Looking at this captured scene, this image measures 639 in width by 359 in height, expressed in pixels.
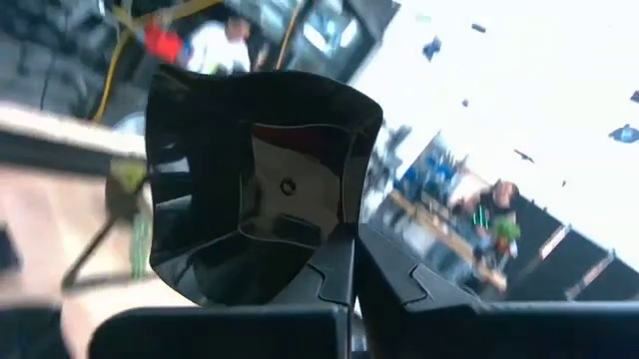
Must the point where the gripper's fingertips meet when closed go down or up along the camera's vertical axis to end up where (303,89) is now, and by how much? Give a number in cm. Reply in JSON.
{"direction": "up", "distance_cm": 5.1}

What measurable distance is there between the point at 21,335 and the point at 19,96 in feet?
9.904

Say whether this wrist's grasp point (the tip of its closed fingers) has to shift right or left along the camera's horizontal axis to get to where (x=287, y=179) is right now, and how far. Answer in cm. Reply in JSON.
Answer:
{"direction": "left", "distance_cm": 2.6}

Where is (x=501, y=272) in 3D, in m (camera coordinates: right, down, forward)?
(1.532, 0.805, 2.778)

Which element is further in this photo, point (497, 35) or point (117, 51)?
point (497, 35)

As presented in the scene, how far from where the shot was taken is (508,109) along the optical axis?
295.6 cm

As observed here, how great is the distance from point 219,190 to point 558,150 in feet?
11.060

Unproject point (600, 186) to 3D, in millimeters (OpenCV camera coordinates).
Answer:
(2288, 58, 2651)

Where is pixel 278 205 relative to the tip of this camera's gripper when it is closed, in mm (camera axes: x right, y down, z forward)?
(-31, -7, 31)

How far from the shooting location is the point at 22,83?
7.845 ft

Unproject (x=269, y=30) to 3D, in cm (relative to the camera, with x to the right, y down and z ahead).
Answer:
(-46.7, -125.5, 269.4)

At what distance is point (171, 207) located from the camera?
0.139 m

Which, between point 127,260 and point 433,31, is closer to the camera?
point 127,260

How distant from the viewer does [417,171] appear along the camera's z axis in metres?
3.207

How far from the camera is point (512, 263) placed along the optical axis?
109.62 inches

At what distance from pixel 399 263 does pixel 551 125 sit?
3422 mm

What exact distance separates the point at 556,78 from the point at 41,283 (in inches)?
139.62

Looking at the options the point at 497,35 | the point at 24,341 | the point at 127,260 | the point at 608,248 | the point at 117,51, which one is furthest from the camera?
the point at 497,35

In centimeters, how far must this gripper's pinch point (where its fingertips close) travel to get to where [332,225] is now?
2.1

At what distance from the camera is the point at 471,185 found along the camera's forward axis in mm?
2997

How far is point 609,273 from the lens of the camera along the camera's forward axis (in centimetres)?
255.9

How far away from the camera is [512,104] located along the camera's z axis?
2947mm

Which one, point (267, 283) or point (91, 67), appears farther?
point (91, 67)

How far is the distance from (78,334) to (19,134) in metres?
0.339

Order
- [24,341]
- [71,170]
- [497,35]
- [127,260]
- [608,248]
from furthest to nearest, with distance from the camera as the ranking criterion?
[497,35], [608,248], [71,170], [127,260], [24,341]

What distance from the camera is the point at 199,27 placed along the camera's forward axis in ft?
7.338

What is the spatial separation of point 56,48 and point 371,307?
10.607 ft
